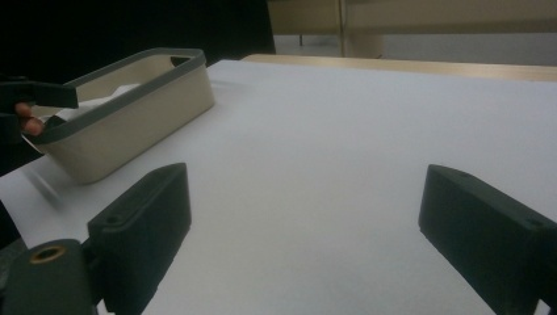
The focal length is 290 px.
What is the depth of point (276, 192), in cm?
29.7
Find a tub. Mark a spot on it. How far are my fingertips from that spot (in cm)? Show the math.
Where the fingertips would meet: pixel (300, 174), depth ≈ 11.2 cm
Tub: pixel (132, 125), depth ≈ 39.0 cm
Forward = object depth - fingertip depth = 39.0 - 11.2 = 27.8 cm
Right of the fingertips ≈ -20.9 cm
Down from the fingertips ≈ -5.1 cm
Straight-line distance = √(forward² + right² + down²) = √(27.8² + (-20.9)² + (-5.1)²) = 35.2 cm
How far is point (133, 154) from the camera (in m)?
0.403
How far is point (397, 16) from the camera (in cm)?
159.8
